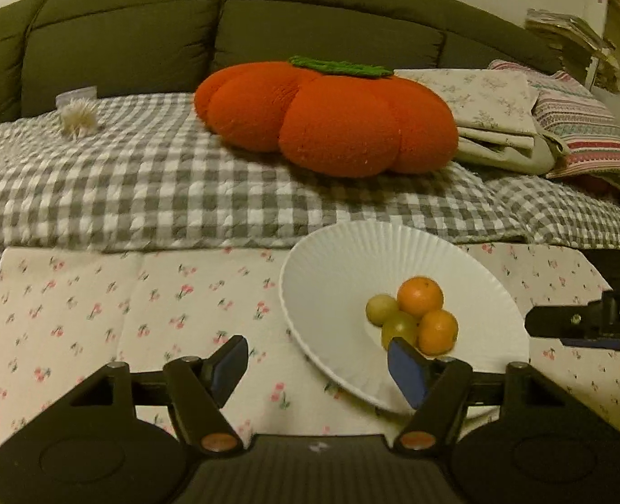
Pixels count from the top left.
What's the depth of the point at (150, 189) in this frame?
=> 31.4 cm.
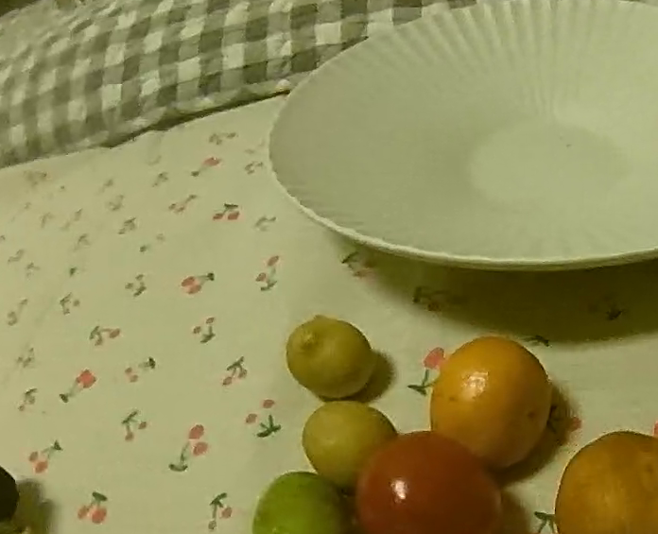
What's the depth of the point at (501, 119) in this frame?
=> 30.1 cm.
